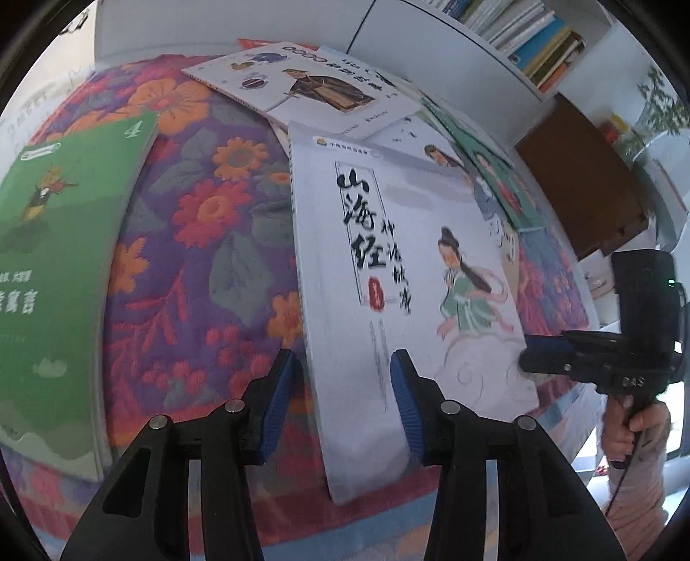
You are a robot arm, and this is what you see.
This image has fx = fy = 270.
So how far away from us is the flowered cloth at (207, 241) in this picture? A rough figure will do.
approx. 13 centimeters
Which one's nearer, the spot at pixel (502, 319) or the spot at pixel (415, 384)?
the spot at pixel (415, 384)
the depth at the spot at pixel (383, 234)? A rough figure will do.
approx. 16 centimeters
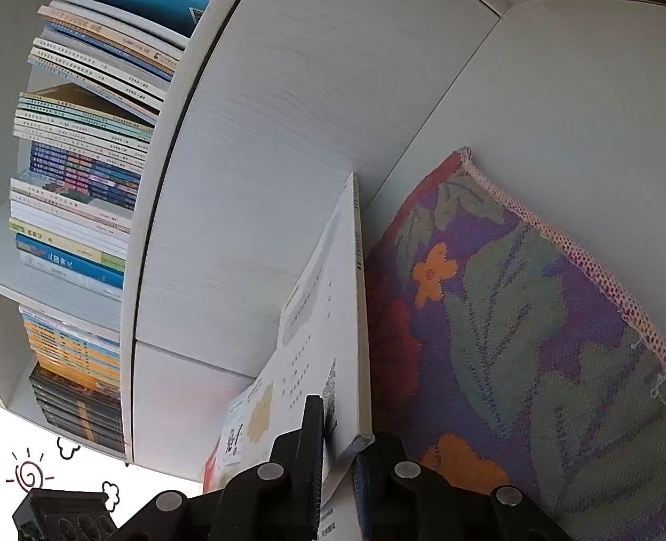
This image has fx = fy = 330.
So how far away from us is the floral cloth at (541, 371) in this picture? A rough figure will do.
approx. 7 centimeters
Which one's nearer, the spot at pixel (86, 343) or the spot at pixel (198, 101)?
the spot at pixel (198, 101)
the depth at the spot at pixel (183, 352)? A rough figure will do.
approx. 37 centimeters
